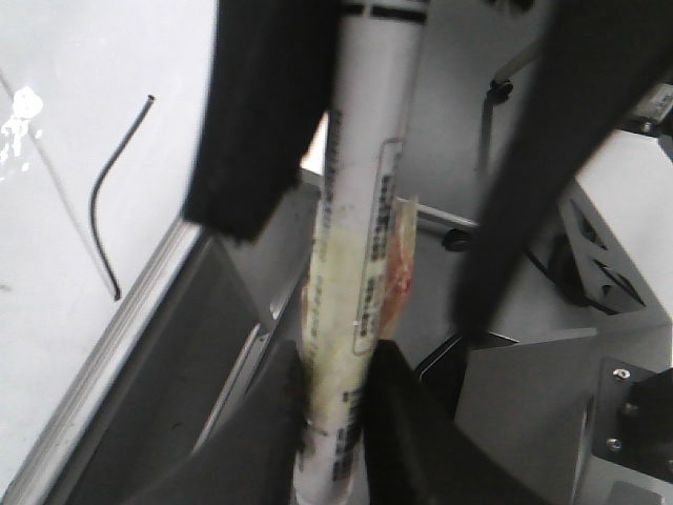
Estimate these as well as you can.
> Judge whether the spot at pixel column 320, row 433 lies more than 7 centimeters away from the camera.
yep
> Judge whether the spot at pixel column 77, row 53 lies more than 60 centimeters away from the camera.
nope
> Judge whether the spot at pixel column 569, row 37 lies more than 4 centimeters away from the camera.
yep
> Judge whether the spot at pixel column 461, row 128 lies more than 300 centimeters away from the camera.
nope
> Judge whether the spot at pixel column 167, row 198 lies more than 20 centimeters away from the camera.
yep
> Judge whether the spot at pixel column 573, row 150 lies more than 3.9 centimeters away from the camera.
yep
